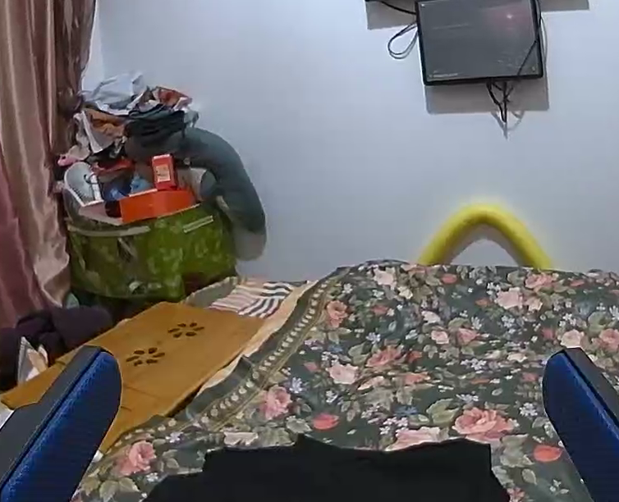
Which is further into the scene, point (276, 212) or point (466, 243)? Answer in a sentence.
Point (276, 212) lies farther out.

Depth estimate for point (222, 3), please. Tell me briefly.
1.83 meters or so.

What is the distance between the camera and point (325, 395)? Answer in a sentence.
It's roughly 0.78 meters from the lens.

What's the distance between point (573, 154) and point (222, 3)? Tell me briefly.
Approximately 1.43 meters.

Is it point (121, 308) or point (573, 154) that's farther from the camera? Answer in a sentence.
I think point (121, 308).

